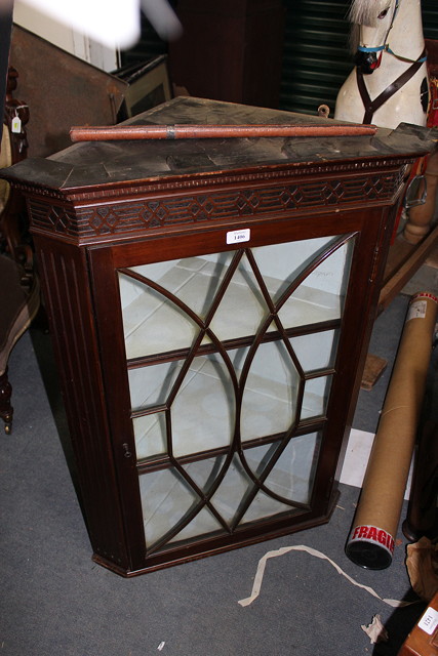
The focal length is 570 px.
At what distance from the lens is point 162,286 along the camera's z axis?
3.34ft

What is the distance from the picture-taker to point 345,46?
2.90m

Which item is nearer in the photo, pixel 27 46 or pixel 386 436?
pixel 386 436

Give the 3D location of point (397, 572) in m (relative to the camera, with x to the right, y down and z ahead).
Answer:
(0.46, 0.63, 1.48)

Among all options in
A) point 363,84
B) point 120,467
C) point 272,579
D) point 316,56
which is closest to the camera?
point 120,467

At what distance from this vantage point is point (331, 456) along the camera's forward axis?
56.4 inches

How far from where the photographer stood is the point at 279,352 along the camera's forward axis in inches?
47.4

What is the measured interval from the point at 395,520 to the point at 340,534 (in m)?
0.17

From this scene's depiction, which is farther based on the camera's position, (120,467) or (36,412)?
(36,412)

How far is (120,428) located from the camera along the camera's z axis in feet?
3.76

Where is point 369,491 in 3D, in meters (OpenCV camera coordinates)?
(0.41, 0.44, 1.54)

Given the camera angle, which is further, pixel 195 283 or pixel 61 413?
pixel 61 413

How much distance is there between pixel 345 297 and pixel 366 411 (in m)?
0.90

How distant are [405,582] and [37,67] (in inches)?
80.7

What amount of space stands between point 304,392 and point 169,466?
34 cm

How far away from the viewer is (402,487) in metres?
1.55

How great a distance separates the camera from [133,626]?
53.2 inches

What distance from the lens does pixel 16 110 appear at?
174 centimetres

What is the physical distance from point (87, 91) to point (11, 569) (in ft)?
5.46

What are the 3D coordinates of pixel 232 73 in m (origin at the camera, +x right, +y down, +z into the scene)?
(0.06, -1.21, 2.71)

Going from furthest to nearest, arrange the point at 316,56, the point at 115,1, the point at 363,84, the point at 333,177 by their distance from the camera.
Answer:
1. the point at 316,56
2. the point at 115,1
3. the point at 363,84
4. the point at 333,177

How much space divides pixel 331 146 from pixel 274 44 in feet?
7.25

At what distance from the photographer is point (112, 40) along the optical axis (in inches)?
101
